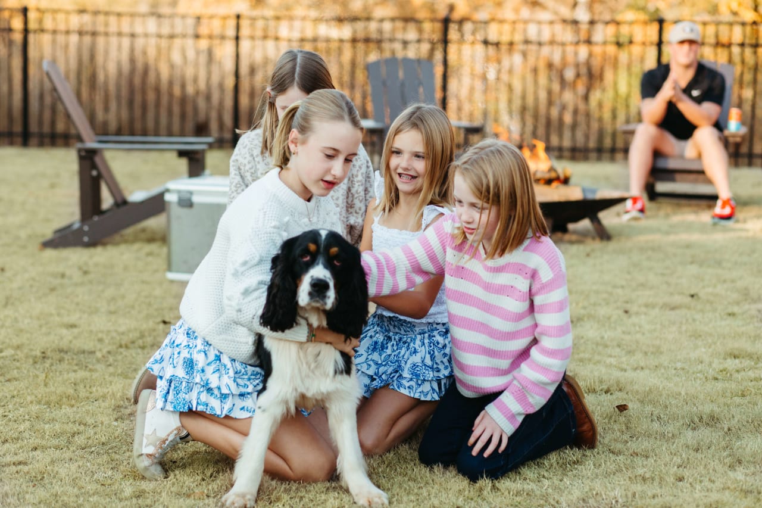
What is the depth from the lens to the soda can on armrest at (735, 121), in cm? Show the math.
Edge pixels: (736, 107), (733, 132)
Physical size across the view ≈ 26.6 cm
Size in the image = √((736 − 733)² + (132 − 107)²) = 25 px
Focal length ≈ 830 px
Depth = focal length × physical size ÷ size in the image = 830 × 26.6 ÷ 25 = 883.1 cm
